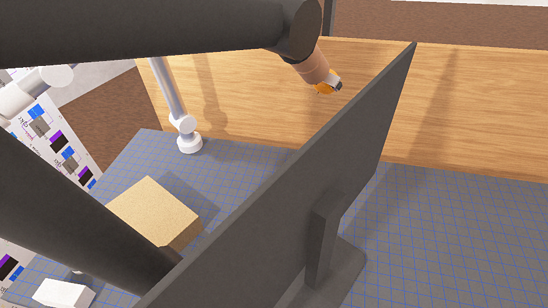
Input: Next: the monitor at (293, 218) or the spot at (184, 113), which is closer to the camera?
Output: The monitor at (293, 218)
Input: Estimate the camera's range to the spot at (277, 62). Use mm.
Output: 820 mm
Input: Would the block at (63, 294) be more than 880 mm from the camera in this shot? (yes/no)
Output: No
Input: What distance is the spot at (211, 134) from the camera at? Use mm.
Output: 1095 mm
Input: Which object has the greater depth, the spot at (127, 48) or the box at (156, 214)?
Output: The box at (156, 214)
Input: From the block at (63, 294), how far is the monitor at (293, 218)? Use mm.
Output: 516 mm
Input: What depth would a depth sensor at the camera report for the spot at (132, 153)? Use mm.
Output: 907 mm
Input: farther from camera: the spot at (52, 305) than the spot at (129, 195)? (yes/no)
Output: No
